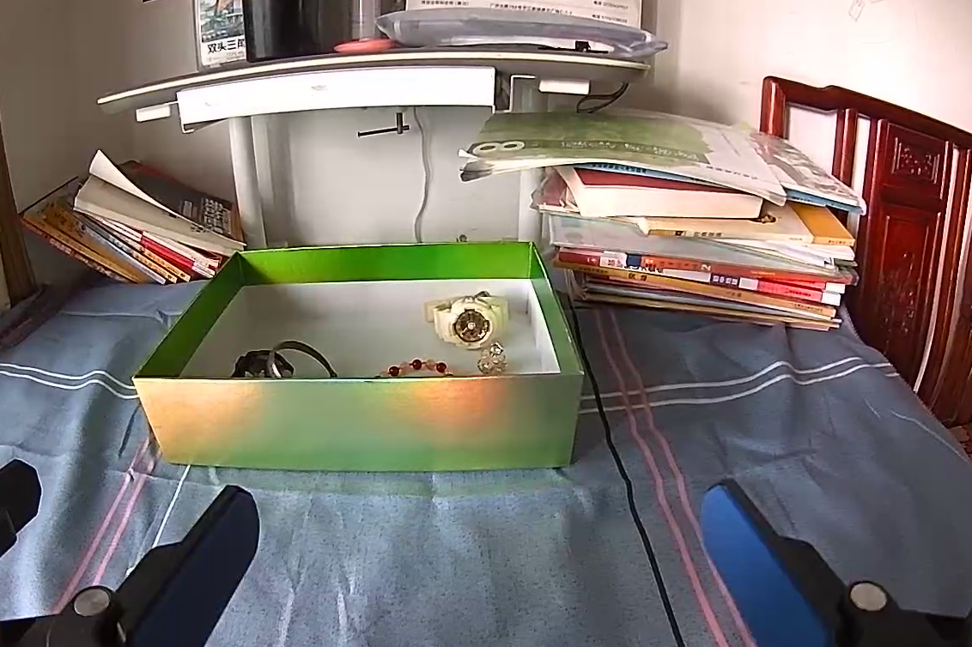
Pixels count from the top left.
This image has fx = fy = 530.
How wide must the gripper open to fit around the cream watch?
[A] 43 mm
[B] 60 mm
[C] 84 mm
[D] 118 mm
[B] 60 mm

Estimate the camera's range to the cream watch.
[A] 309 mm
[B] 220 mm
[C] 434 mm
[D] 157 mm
[C] 434 mm

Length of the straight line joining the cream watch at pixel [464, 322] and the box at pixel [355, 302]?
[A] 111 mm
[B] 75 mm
[A] 111 mm

